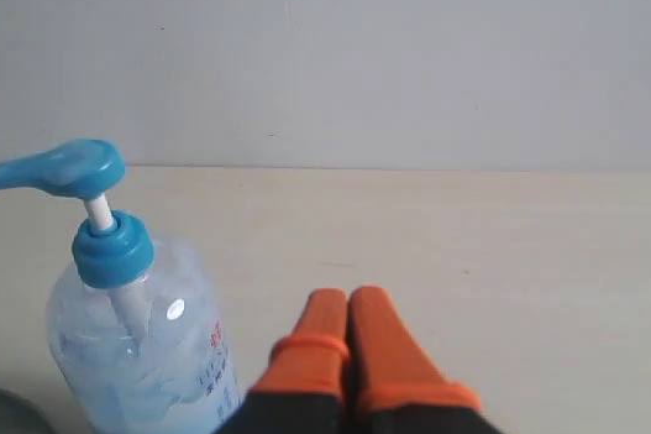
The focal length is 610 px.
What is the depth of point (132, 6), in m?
0.566
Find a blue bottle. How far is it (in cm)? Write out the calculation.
Location: (137, 344)
Edge pixels: (48, 333), (196, 261)
Size in pixels = √((196 − 48)² + (333 − 261)²) = 165 px
Actual size ≈ 8.3 cm
Distance from the camera = focal length × actual size / size in pixels = 610 × 8.3 / 165 = 30.7 cm
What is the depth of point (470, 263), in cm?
56.7
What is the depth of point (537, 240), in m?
0.588
